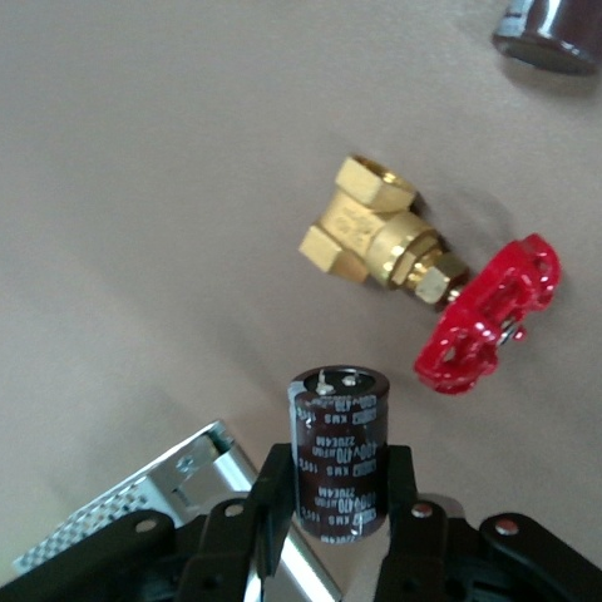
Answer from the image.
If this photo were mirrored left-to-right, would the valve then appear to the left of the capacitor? Yes
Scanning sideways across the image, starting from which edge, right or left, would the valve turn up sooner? Right
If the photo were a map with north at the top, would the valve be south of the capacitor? No
